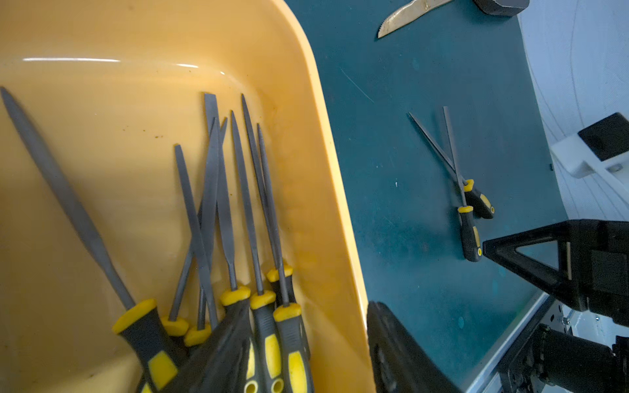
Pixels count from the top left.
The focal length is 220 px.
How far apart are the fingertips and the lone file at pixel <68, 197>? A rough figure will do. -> 0.13 m
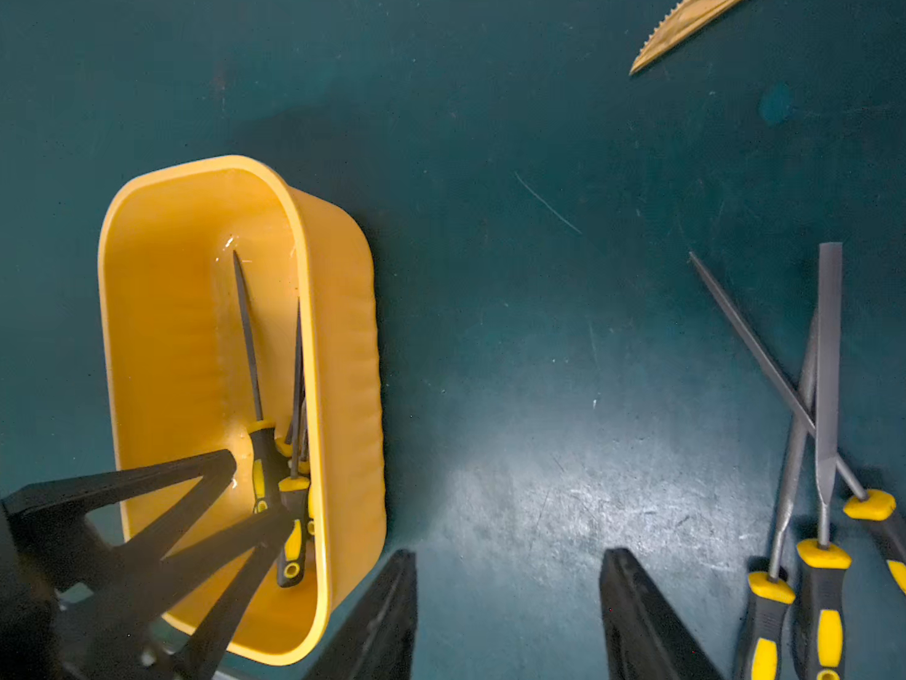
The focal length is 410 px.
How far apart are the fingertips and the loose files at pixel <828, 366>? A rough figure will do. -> 0.17 m
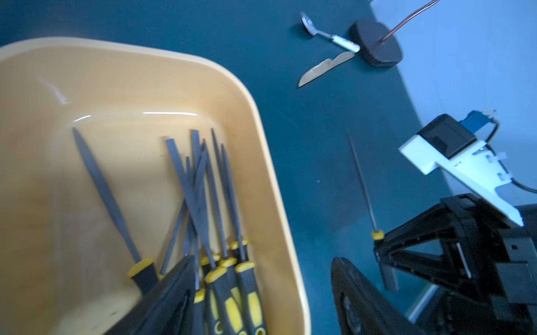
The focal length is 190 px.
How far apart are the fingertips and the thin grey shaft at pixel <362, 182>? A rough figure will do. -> 0.27 m
